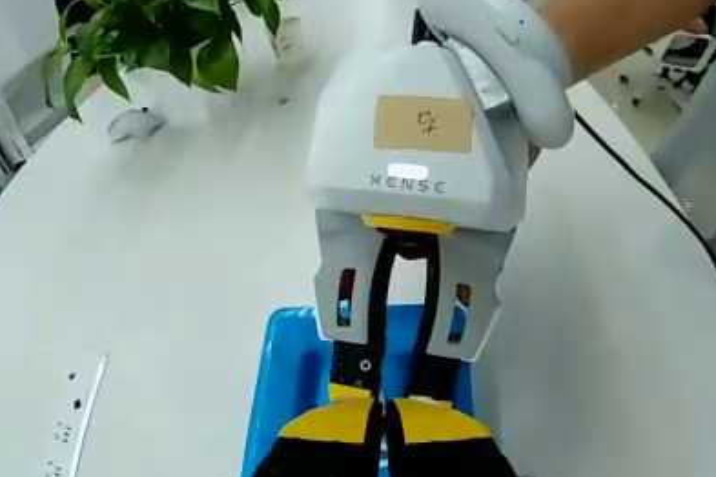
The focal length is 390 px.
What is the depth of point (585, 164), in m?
0.383
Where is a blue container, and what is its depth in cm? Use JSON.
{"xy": [294, 359], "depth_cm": 24.3}
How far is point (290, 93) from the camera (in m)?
0.570
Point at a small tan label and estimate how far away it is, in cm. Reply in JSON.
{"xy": [412, 122], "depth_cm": 9.8}
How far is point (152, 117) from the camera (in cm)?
54.4
